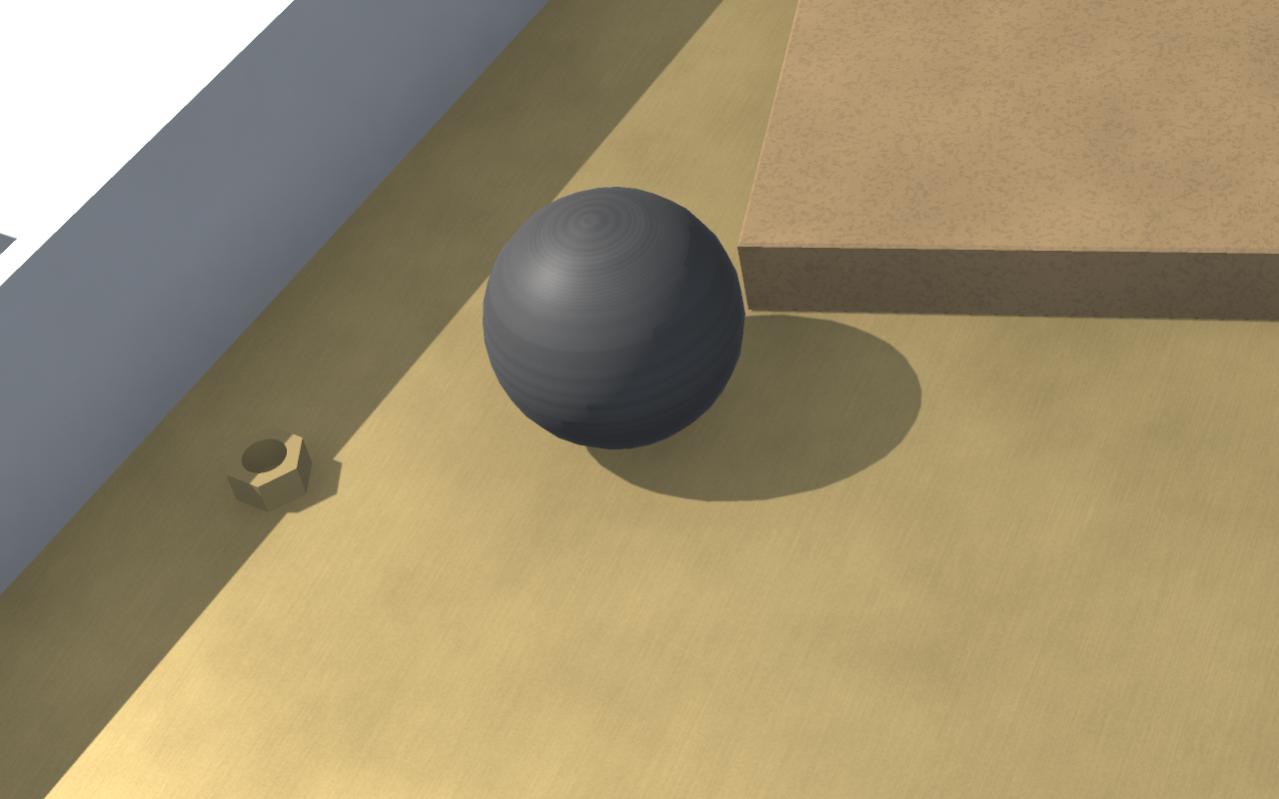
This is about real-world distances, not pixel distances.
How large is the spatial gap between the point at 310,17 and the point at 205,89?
45mm

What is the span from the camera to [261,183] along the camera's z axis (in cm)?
64.9

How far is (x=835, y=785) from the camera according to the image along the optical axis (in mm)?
519

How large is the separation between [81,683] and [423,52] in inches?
8.91

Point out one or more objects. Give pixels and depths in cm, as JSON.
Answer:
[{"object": "ball", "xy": [614, 318], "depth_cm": 55.6}]

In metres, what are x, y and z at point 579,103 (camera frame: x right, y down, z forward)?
(-0.019, -0.091, 0.710)

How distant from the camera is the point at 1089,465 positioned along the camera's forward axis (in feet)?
1.879

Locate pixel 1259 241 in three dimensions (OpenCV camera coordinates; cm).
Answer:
(15.6, -4.0, 58.3)

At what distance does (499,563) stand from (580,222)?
0.089 metres

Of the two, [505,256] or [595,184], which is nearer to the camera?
[505,256]

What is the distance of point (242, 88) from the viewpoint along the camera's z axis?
0.631 m

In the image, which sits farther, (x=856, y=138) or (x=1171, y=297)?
(x=856, y=138)

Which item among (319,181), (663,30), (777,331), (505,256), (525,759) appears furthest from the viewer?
(663,30)

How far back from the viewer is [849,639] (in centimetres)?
54.7

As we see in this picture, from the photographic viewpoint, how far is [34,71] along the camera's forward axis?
2.509ft

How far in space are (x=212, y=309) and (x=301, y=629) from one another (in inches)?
4.44

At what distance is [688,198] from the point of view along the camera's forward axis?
670 millimetres

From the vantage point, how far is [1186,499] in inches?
22.05
